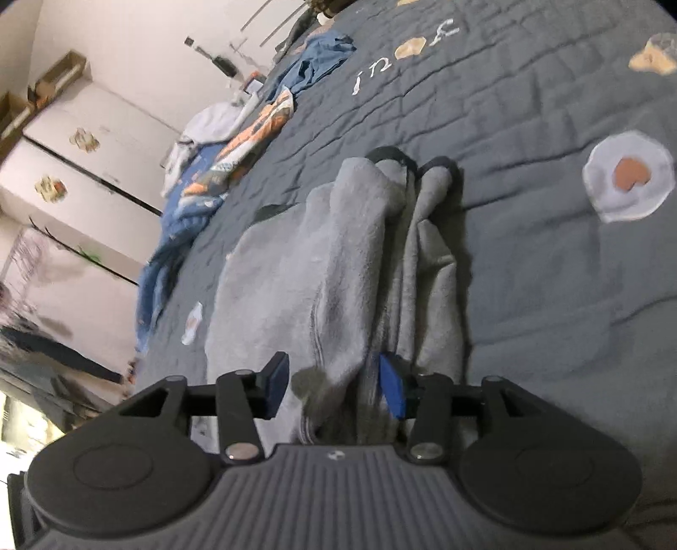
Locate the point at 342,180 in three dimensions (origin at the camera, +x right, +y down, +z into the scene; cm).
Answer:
(0.4, -6.2, 18.2)

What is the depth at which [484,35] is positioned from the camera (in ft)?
0.851

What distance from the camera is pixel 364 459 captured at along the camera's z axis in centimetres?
5.8

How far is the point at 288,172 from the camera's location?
447 millimetres

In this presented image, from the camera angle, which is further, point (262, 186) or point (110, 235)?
point (110, 235)

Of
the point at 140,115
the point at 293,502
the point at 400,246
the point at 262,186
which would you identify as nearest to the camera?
the point at 293,502

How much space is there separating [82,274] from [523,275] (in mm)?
2617

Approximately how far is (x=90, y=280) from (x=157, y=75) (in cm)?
163.2

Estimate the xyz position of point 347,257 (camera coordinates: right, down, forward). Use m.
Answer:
(0.006, -0.013, 0.146)

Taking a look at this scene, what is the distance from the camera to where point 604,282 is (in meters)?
0.115

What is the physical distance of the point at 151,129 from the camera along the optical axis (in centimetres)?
201.8

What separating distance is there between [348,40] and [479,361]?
783 millimetres

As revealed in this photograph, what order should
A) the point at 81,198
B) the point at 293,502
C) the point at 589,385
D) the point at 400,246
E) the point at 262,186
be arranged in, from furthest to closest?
1. the point at 81,198
2. the point at 262,186
3. the point at 400,246
4. the point at 589,385
5. the point at 293,502

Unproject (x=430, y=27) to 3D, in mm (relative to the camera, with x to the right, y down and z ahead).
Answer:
(152, -410, 360)

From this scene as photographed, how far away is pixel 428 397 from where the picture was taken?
77 mm

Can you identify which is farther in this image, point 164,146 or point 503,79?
point 164,146

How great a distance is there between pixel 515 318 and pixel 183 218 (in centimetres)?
73.2

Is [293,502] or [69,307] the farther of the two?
[69,307]

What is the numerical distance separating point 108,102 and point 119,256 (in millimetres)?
1331

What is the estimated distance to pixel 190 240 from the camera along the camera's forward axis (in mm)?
707

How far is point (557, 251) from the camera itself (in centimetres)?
14.1

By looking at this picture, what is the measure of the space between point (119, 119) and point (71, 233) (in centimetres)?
99.7

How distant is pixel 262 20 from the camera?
1.296 metres
